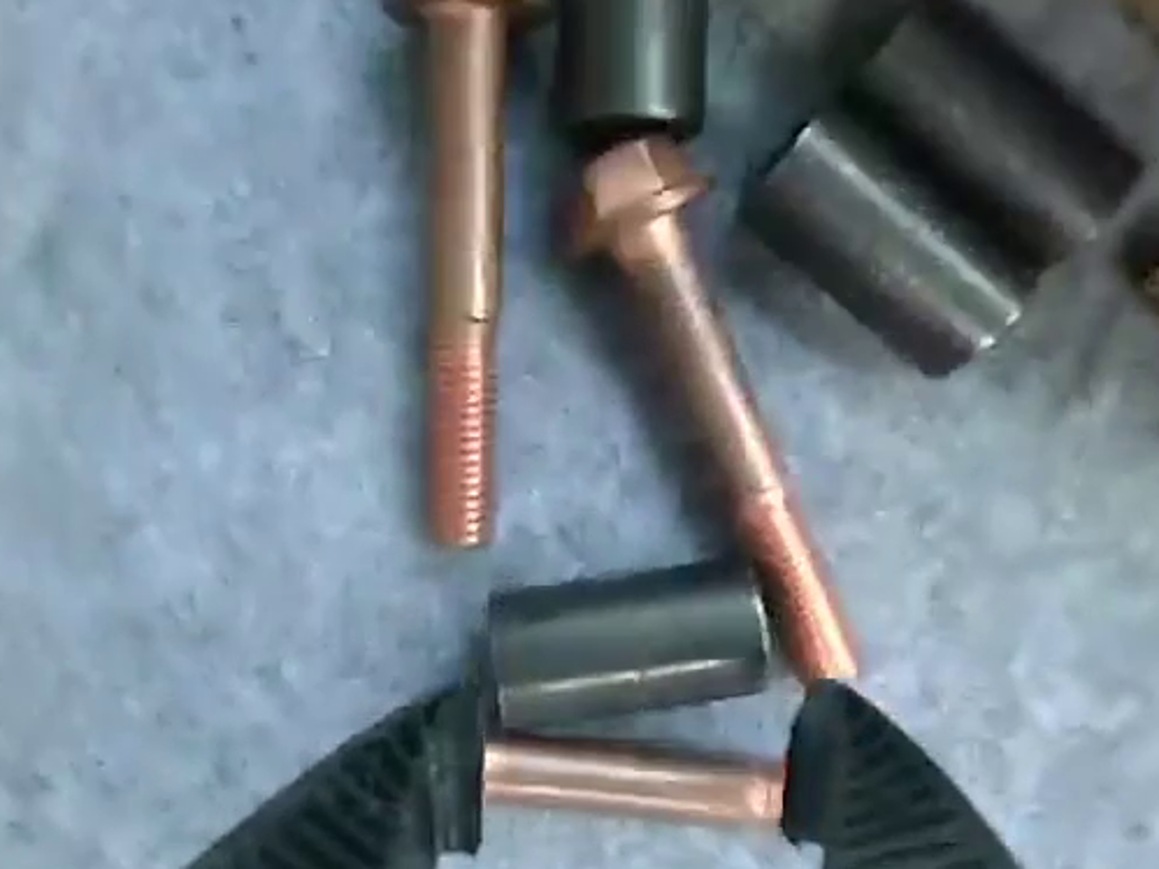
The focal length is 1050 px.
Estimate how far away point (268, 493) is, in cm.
14.1
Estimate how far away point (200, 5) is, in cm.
13.3
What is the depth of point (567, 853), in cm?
14.8
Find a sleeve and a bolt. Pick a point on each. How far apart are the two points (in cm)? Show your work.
Sleeve: at (625, 642), depth ~ 13.1 cm
Bolt: at (632, 781), depth ~ 13.8 cm
Difference across the image ~ 1.9 cm
Depth difference = 13.8 - 13.1 = 0.7 cm
Straight-line distance = sqrt(difference across the image**2 + depth difference**2) = sqrt(1.9**2 + 0.7**2) = 2.0 cm
